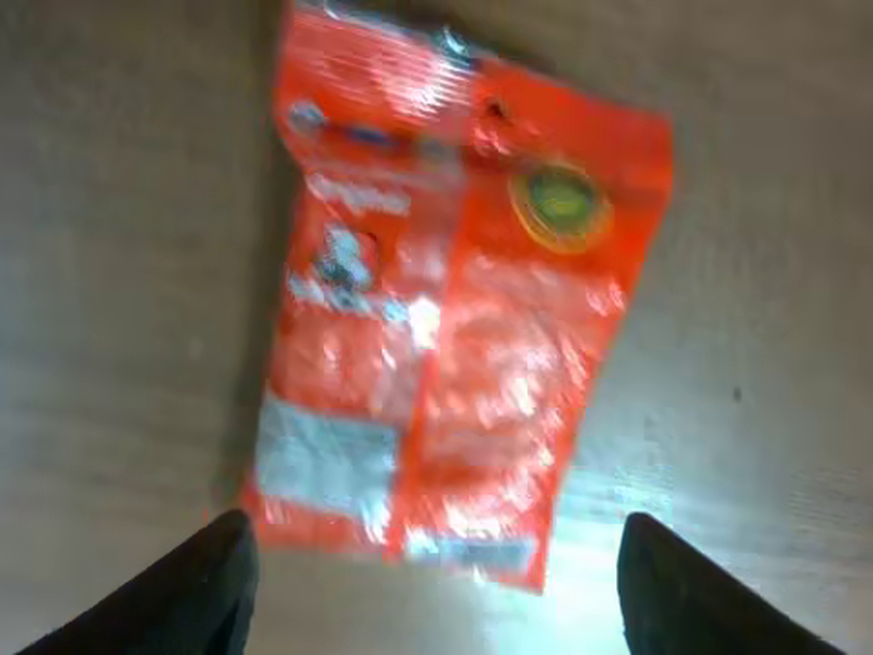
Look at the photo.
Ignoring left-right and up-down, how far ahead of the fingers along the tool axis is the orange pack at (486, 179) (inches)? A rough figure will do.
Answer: Around 3in forward.
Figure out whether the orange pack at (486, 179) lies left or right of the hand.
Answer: Right, judging by the image.
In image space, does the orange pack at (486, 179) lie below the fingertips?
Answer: No.
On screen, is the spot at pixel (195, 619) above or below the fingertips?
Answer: In the picture, the spot at pixel (195, 619) is below the fingertips.
